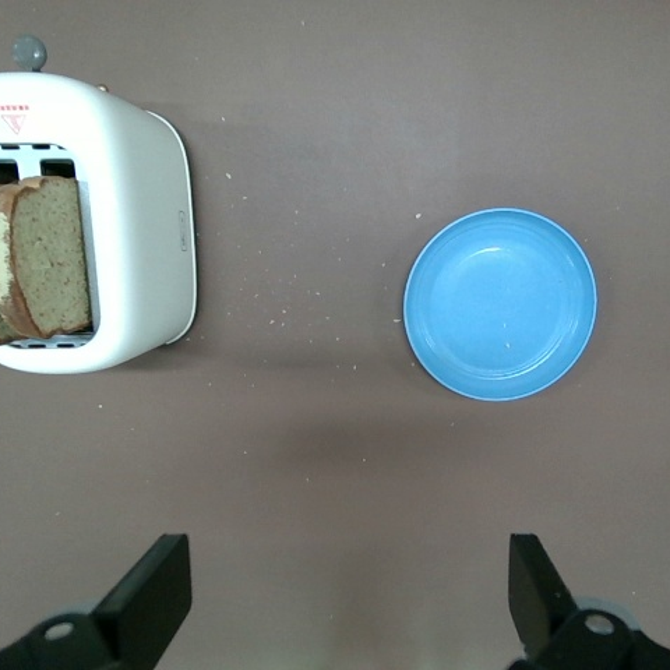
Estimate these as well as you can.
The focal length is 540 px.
Q1. If someone looks at a mirrored copy of this photo, which side, right or left, should they search for the blue plate seen at 500,300?
A. left B. right
A1. A

Q2. Hand placement for shoving the toaster toward the gripper: left or right side of it, from the camera's view?
A. left B. right
A2. A

Q3. Say someone nudges the toaster straight toward the middle of the picture. Would it slide left or right?
A. right B. left
A3. A

